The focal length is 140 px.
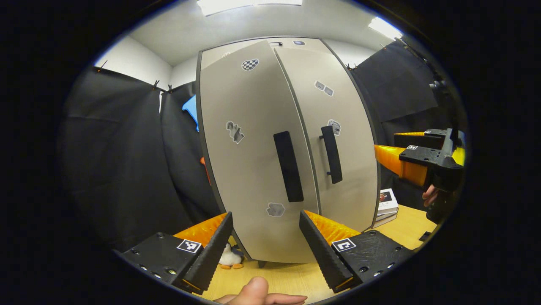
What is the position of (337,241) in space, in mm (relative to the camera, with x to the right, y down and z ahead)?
(50, 73, 68)

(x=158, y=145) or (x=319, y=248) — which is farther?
(x=158, y=145)

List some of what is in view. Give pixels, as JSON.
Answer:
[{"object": "tabletop", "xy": [401, 229]}, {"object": "shoe cabinet", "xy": [291, 140]}]

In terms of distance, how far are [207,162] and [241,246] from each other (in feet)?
0.889

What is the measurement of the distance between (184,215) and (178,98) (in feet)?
3.456

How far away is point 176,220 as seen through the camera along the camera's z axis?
0.629 m

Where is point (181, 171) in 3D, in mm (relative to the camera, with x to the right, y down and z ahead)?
(-620, 145, 800)

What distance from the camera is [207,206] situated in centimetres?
83.4

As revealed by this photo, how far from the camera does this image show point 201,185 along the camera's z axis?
84.0 centimetres

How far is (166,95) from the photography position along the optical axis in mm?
804

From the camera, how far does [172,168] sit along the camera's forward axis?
2.550 ft

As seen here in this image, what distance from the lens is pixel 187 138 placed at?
858mm

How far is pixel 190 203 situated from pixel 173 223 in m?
0.234

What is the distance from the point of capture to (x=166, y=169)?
0.733 meters

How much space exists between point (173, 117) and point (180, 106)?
0.121 metres

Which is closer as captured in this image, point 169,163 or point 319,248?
point 319,248

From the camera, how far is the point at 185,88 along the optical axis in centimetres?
88.3
